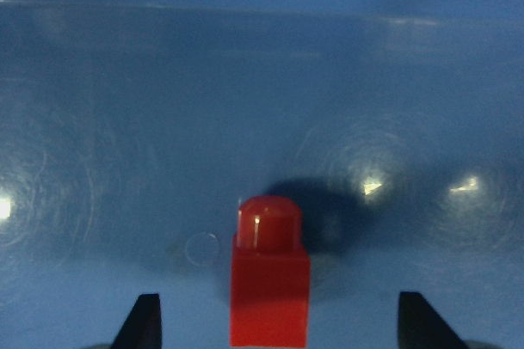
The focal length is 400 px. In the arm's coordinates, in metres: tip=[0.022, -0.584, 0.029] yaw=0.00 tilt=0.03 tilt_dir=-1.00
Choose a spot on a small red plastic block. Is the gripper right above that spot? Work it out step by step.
Small red plastic block: at (270, 262)
Where the gripper would land: (281, 299)
Offset right in the picture ≈ -0.005 m
Offset up in the picture ≈ 0.017 m
Picture right, in the arm's axes = (cos(yaw), sin(yaw)) = (cos(0.00), sin(0.00)) = (1.000, 0.000)
Picture up, in the arm's axes = (-sin(yaw), cos(yaw)) = (0.000, 1.000)
Move = offset right × picture right + offset up × picture up = -0.005 × (1.000, 0.000) + 0.017 × (0.000, 1.000) = (-0.005, 0.017) m
Goal = tip + move = (0.022, -0.584) + (-0.005, 0.017) = (0.017, -0.567) m
Length of the move = √((-0.005)² + 0.017²) = 0.018 m
Lined up (within 0.02 m)? 0.018 < 0.02, so yes
